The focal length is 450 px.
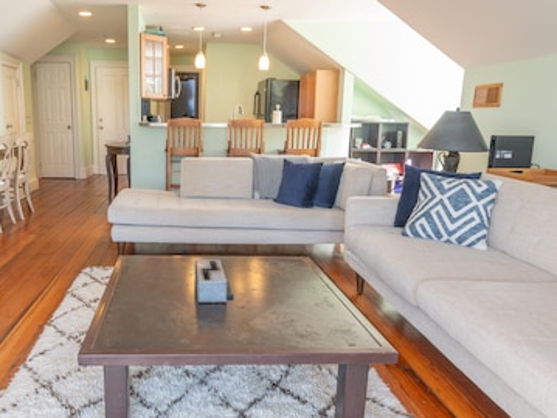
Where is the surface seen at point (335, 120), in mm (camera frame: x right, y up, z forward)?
(721, 1212, 6352)

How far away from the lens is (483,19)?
11.6ft

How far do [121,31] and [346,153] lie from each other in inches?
144

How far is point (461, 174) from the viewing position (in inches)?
115

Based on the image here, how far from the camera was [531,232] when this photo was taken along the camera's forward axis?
2488 mm

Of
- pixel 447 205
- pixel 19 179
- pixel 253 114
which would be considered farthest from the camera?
pixel 253 114

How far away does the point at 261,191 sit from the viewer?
3942 mm

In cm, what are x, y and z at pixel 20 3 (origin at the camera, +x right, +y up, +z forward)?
(-268, 214, 421)

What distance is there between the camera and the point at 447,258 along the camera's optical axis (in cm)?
238

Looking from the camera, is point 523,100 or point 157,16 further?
point 157,16

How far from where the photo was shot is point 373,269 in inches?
105

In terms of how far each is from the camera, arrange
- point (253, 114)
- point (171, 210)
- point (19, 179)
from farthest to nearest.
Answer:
point (253, 114) → point (19, 179) → point (171, 210)

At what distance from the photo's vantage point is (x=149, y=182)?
5.07 m

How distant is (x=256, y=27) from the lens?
6.15m

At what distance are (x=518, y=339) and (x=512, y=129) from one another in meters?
2.69

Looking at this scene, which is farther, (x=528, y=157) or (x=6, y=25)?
(x=6, y=25)

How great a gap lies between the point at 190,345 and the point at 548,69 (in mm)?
3322

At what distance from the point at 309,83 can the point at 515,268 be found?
15.4ft

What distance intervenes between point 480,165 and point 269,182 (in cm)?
186

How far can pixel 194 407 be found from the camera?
5.53 ft

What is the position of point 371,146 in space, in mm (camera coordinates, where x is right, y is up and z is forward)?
(1194, 848, 6420)

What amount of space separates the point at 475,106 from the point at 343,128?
5.41 feet

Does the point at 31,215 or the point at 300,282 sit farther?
the point at 31,215
